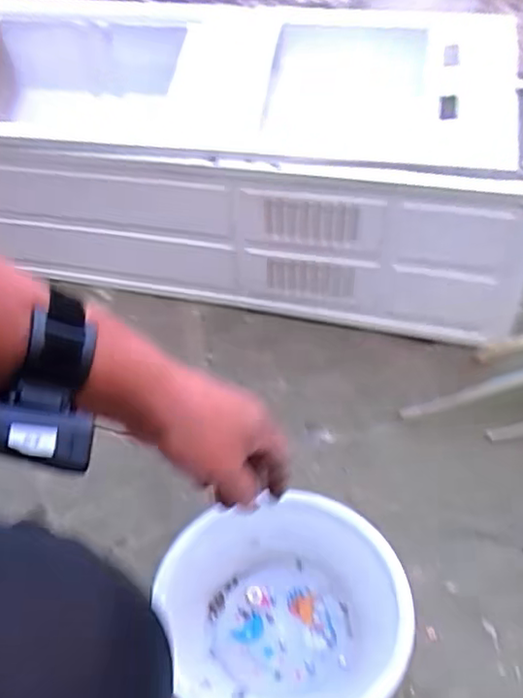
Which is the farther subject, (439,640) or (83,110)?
(83,110)

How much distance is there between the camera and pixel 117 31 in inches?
42.06

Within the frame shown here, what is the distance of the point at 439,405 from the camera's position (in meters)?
0.823

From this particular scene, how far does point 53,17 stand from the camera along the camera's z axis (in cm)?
106.6

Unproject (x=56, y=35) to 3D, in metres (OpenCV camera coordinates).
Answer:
(-0.313, -0.464, 1.079)

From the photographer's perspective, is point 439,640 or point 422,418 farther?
point 422,418

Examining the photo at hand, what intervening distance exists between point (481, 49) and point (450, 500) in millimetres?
623

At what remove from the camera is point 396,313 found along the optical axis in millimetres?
922

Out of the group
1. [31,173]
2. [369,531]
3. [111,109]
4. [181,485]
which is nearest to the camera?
[369,531]

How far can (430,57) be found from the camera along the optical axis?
1002 mm

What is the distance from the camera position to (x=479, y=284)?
0.854 m

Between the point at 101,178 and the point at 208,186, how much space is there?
0.158 metres

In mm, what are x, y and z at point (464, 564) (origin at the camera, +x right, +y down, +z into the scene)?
(229, 244, 689)

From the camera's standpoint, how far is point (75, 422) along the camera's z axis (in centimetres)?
37.1

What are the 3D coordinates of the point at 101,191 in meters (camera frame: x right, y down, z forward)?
(-0.225, -0.210, 0.950)

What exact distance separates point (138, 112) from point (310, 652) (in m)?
0.914

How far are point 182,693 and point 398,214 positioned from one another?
0.602 meters

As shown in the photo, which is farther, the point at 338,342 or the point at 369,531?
the point at 338,342

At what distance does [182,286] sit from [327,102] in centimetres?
42.8

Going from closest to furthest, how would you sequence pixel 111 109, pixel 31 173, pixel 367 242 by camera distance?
1. pixel 367 242
2. pixel 31 173
3. pixel 111 109

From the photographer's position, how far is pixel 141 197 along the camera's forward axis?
0.936m

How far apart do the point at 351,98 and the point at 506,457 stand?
68.0 cm

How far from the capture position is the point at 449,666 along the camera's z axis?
2.024ft
